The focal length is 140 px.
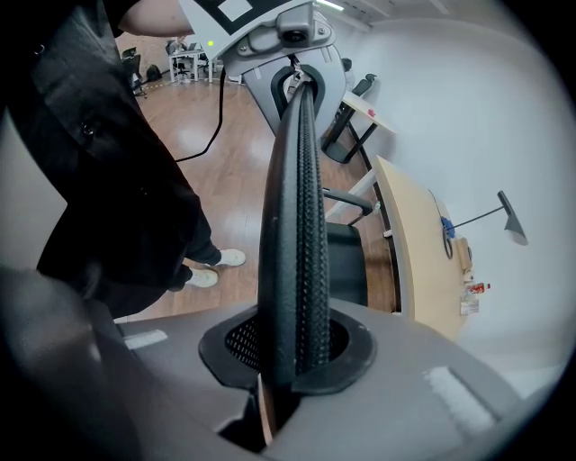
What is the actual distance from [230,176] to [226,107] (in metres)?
1.464

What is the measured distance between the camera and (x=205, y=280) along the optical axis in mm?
767

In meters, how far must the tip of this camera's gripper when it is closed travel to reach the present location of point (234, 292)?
0.918

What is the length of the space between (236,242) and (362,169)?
2.030 m

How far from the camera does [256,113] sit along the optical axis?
1.665m

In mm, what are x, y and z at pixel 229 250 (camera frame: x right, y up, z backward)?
(-430, -167, -889)

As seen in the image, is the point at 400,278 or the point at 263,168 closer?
the point at 400,278

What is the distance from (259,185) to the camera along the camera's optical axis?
3.962ft

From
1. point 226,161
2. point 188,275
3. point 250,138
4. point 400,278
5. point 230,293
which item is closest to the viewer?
point 400,278

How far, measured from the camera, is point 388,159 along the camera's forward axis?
1.556 metres

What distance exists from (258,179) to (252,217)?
401 mm

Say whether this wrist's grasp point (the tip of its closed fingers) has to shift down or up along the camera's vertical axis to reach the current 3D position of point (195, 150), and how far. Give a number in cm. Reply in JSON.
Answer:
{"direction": "up", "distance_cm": 84.9}

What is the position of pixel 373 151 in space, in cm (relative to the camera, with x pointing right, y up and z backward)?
(133.1, 120.3, -181.8)

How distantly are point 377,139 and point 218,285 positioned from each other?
275.3cm

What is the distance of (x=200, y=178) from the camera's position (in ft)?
3.469

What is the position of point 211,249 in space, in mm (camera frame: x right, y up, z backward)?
(-405, -119, -634)

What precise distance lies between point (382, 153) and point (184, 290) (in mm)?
2745

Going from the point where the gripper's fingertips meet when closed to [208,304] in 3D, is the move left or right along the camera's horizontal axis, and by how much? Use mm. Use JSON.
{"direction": "left", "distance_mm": 547}

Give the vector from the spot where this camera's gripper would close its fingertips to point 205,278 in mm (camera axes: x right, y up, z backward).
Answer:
(-548, -286, -663)

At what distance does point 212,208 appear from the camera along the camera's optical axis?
1003 millimetres

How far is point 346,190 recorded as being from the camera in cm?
157.2

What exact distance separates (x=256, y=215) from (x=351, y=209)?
1.057 m

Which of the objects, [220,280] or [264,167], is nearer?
[220,280]

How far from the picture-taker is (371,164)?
1864 mm

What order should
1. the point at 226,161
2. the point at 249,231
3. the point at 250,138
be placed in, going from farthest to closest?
1. the point at 250,138
2. the point at 226,161
3. the point at 249,231

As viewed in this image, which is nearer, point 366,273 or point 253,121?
point 366,273

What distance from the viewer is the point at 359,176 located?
1785 mm
